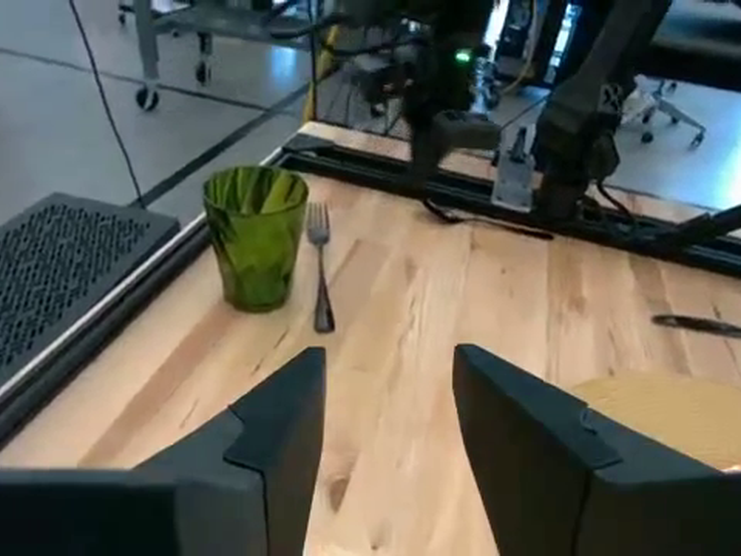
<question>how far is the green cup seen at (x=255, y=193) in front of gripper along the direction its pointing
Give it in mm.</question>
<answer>373mm</answer>
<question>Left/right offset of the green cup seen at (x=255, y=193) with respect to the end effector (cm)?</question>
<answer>Left by 10.0cm</answer>
